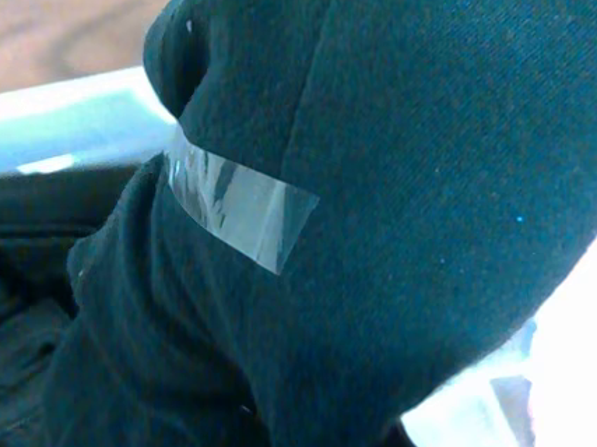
Measured from the camera, the closer of the spot at (119,14) and the spot at (445,299) is the spot at (445,299).
From where the picture was taken, the spot at (223,87) is about 8.7 centimeters away.
The spot at (271,239) is at a depth of 8.0 centimeters.
The depth of the spot at (269,305) is 7.9 centimeters.
The z-distance from the camera to the spot at (410,90) is 7.0 centimeters.
In this image, the depth of the spot at (369,442) is roughly 7.3 centimeters.
The real-world distance between the spot at (223,87) and the spot at (119,14) is approximately 31.8 centimeters.
